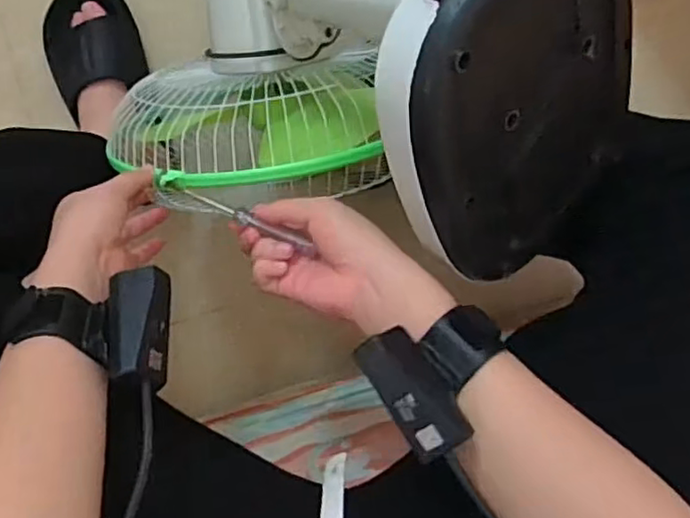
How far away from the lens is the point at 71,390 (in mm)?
337

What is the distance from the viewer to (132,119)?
576mm

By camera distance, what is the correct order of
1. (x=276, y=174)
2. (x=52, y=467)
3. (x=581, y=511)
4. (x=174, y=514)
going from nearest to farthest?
(x=52, y=467)
(x=581, y=511)
(x=174, y=514)
(x=276, y=174)

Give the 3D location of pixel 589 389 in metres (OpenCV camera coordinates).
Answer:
(0.183, 0.097, 0.516)

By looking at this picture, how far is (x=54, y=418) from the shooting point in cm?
32.2

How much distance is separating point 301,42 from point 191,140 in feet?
0.48

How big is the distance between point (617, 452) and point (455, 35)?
0.739 feet

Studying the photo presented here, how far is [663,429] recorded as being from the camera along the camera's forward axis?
0.48 meters

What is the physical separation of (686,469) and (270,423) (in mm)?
362

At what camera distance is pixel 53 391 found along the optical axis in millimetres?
330

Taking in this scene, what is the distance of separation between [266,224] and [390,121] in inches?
6.08

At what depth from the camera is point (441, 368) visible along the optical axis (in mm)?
384

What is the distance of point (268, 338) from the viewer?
841mm

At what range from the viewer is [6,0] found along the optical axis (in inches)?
27.18

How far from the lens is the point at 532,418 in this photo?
0.36 metres

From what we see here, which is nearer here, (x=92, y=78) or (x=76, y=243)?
(x=76, y=243)

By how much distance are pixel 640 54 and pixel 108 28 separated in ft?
2.73

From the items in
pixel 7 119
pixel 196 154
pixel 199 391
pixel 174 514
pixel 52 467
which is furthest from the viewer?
pixel 199 391

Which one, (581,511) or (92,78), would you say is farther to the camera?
(92,78)

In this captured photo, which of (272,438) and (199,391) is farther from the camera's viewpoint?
(199,391)

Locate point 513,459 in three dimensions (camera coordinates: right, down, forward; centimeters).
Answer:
(8.7, 10.4, 35.7)

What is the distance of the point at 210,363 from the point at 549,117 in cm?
54.7

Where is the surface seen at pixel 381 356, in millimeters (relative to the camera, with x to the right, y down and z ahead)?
(19, 52, 357)
